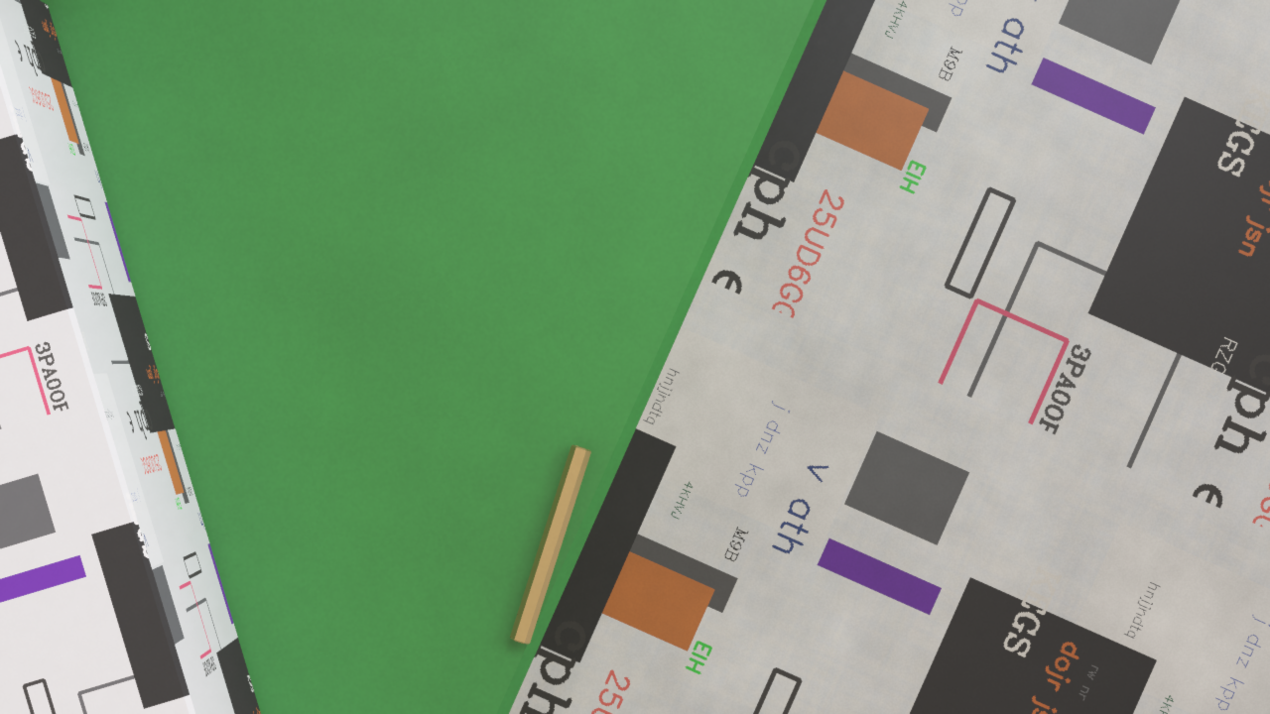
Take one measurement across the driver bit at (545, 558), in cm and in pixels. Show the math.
Real span: about 3.5 cm
Edge pixels: (519, 642), (581, 447)
Apparent span = sqrt((581 - 519)^2 + (642 - 447)^2) = 205 px
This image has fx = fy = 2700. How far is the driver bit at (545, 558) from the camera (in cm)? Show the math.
Distance from the camera = focal length * real span / apparent span = 2700 * 3.5 / 205 = 46.1 cm
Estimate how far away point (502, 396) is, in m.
0.47
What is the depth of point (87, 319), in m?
0.42
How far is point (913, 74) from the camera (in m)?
1.19
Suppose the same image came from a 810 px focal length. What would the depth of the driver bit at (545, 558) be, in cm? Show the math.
Distance from the camera = focal length * real span / apparent span = 810 * 3.5 / 205 = 13.8 cm
